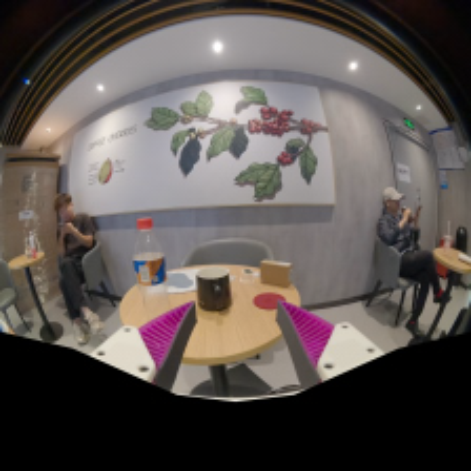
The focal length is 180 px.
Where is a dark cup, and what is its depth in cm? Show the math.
Position in the image: (213, 293)
Endpoints: (198, 288), (230, 288)
Size in the image = 230 - 198 = 32 px
Actual size ≈ 8.0 cm
Depth = focal length * actual size / size in the image = 180 * 8.0 / 32 = 45.0 cm
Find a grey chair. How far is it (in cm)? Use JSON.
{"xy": [228, 253], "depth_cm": 141.8}
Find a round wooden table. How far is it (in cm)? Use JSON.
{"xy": [211, 333], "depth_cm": 35.4}
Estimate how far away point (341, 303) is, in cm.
160.8
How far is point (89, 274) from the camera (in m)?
1.26
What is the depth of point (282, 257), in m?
1.55
